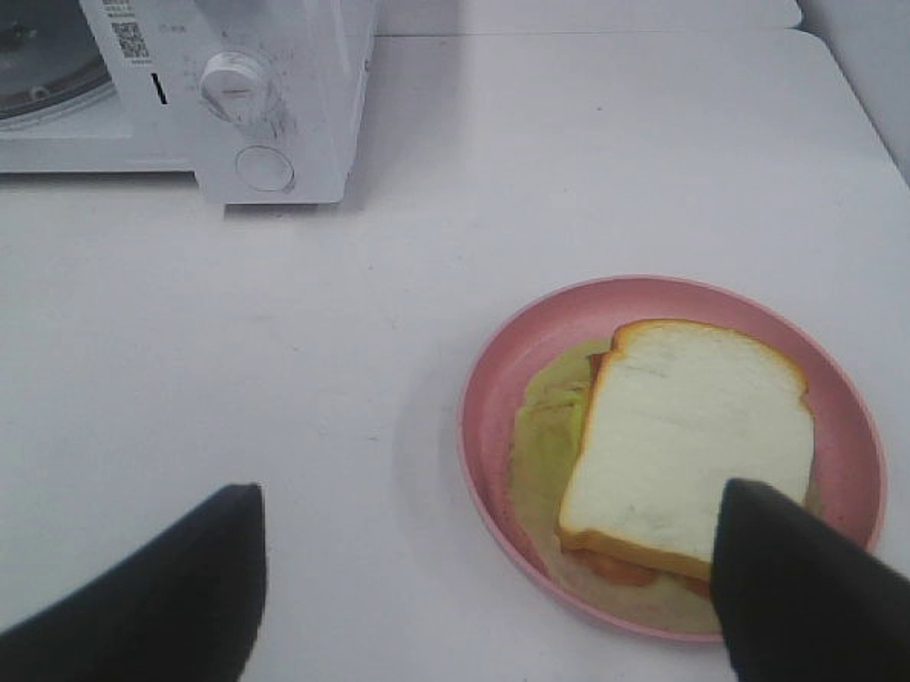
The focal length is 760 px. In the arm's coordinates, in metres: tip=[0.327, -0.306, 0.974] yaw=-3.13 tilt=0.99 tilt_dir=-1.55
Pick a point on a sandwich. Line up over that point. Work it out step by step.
Sandwich: pixel (690, 439)
Going straight down, the gripper lands: below the image
Gap right in the image ≈ 0.098 m
Gap up in the image ≈ 0.126 m
Image right, in the arm's axes = (cos(yaw), sin(yaw)) = (cos(-3.13), sin(-3.13)) = (-1.000, -0.012)
Image up, in the arm's axes = (-sin(yaw), cos(yaw)) = (0.012, -1.000)
Move = gap right × image right + gap up × image up = 0.098 × (-1.000, -0.012) + 0.126 × (0.012, -1.000) = (-0.096, -0.127) m
Target = tip + move = (0.327, -0.306) + (-0.096, -0.127) = (0.231, -0.433) m
Distance to move = √((-0.096)² + (-0.127)²) = 0.159 m
Lined up to begin with (within 0.02 m)? 0.159 ≥ 0.02, so no
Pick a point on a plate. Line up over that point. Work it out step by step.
Plate: pixel (506, 368)
Going straight down, the gripper lands: below the image
Gap right in the image ≈ 0.016 m
Gap up in the image ≈ 0.191 m
Image right, in the arm's axes = (cos(yaw), sin(yaw)) = (cos(-3.13), sin(-3.13)) = (-1.000, -0.012)
Image up, in the arm's axes = (-sin(yaw), cos(yaw)) = (0.012, -1.000)
Move = gap right × image right + gap up × image up = 0.016 × (-1.000, -0.012) + 0.191 × (0.012, -1.000) = (-0.014, -0.191) m
Target = tip + move = (0.327, -0.306) + (-0.014, -0.191) = (0.313, -0.497) m
Distance to move = √((-0.014)² + (-0.191)²) = 0.192 m
Lined up to begin with (within 0.02 m)? 0.192 ≥ 0.02, so no
